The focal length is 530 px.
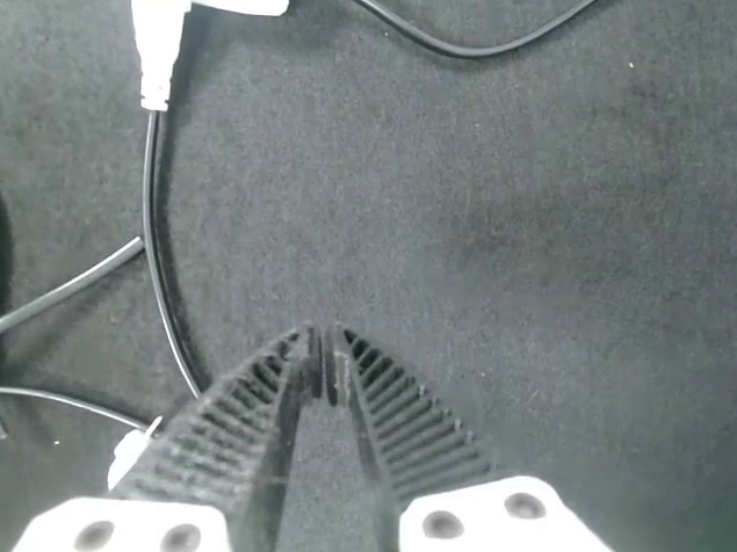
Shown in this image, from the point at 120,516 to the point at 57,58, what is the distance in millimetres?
171

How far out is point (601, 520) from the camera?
19.3cm

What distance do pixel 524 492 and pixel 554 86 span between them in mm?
147

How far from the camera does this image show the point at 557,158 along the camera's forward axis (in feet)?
0.60

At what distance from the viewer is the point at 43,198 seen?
0.608 ft

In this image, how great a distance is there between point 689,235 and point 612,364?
0.05m

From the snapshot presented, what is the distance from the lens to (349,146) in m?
0.18

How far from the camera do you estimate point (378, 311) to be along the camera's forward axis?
7.40 inches

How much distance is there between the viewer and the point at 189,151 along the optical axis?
18.4 cm

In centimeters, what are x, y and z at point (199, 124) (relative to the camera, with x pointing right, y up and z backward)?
(-5.9, 5.3, -18.3)

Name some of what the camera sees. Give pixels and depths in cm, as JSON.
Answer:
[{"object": "counter", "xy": [532, 231], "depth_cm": 18.6}]

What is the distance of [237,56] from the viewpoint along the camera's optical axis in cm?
18.2

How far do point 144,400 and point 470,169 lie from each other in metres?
0.14

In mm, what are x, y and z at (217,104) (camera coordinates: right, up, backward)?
(-53, 60, -183)

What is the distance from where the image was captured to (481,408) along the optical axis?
0.624 ft
